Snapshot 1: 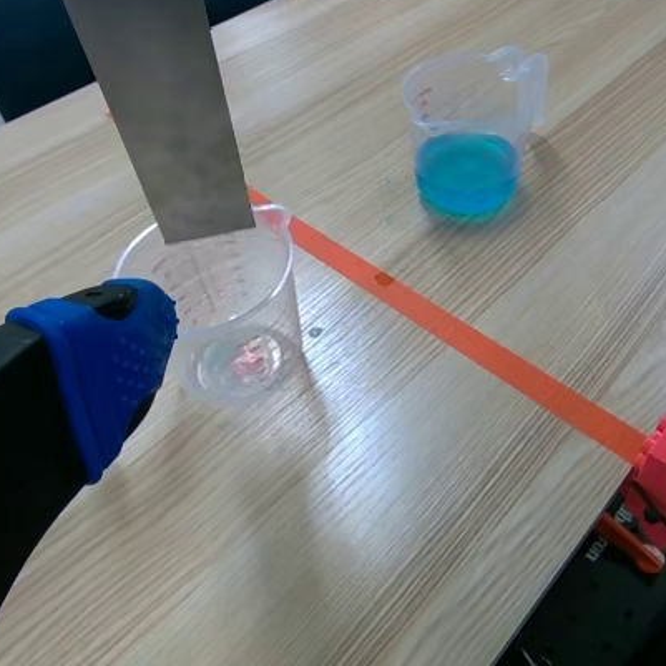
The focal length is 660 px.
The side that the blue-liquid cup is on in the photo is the right.
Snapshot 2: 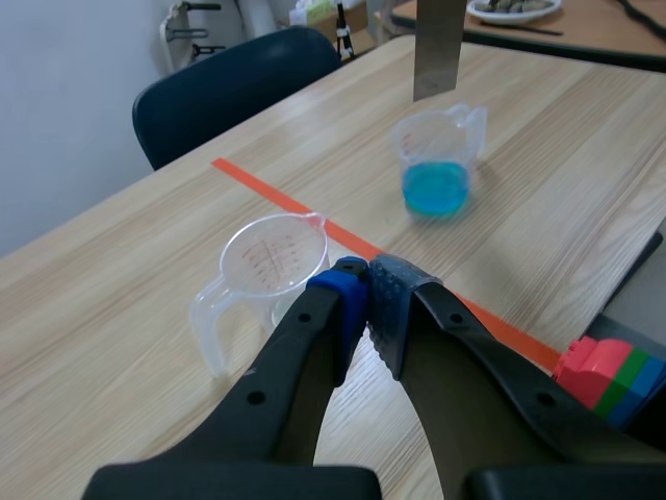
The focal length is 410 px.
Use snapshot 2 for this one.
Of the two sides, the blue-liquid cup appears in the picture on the right.
